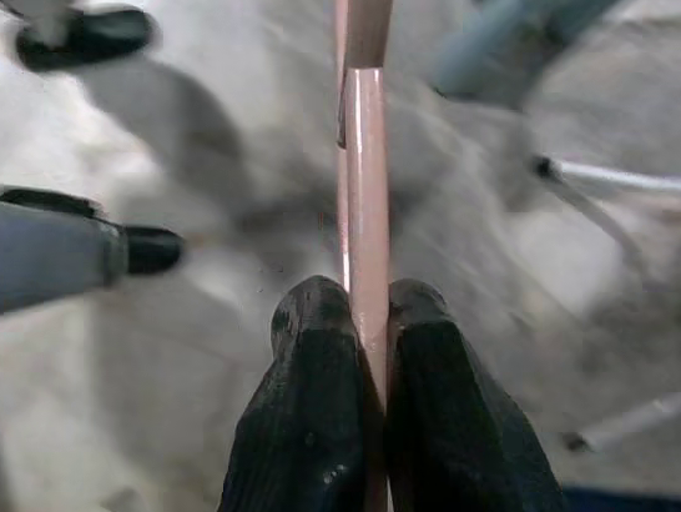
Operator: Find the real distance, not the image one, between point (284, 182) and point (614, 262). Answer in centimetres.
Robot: 61 centimeters.
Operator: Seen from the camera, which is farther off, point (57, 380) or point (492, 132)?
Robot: Point (492, 132).
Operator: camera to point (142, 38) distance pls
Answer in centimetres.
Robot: 70 centimeters.
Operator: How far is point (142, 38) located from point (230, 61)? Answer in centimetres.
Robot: 12 centimeters.
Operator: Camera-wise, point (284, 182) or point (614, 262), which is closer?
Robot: Point (284, 182).
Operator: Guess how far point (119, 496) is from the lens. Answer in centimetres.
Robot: 76 centimeters.
